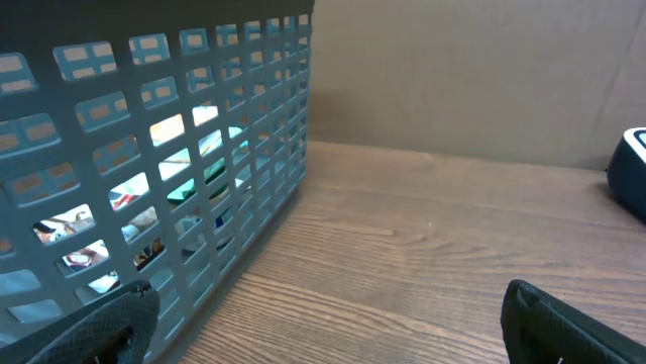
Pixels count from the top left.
Question: In the tool frame, what's the up-or-down component of the offset to the basket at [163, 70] from the tool axis? (Unit: m)
Answer: up: 0.048 m

Question: Is the basket still farther away than 0.21 m along the line the tool tip is pointing?
Answer: no

Question: Operator question: is the basket to the gripper's left in this view?
Answer: yes

